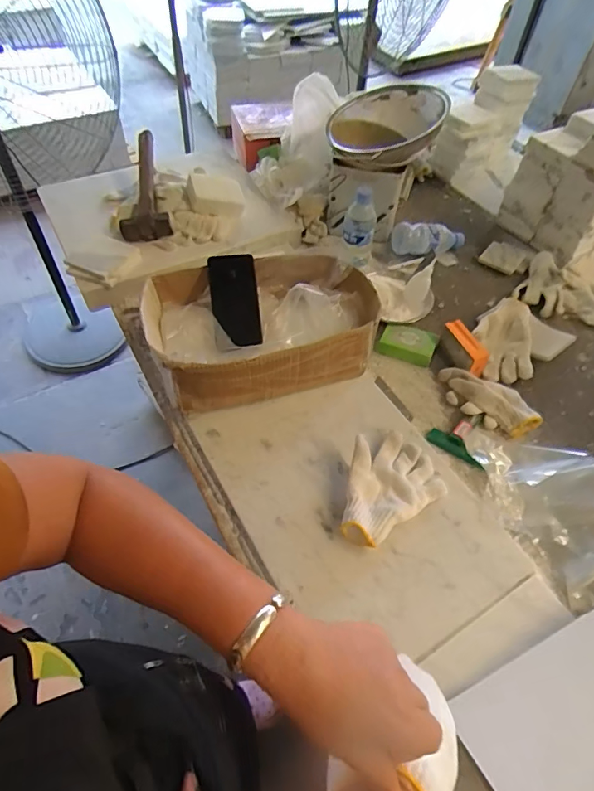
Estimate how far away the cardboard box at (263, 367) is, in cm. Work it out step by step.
Endpoints: (148, 344), (379, 302)
True span ≈ 39.9 cm
Span in pixels = sqrt((379 - 148)^2 + (344 - 302)^2) = 235 px
Focal length ≈ 460 px
Distance from the camera = focal length * true span / span in pixels = 460 * 39.9 / 235 = 78.1 cm
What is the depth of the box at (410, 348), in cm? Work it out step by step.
Endpoints: (380, 335), (434, 353)
True span ≈ 10.3 cm
Span in pixels = sqrt((434 - 380)^2 + (353 - 335)^2) = 57 px
Distance from the camera = focal length * true span / span in pixels = 460 * 10.3 / 57 = 83.1 cm
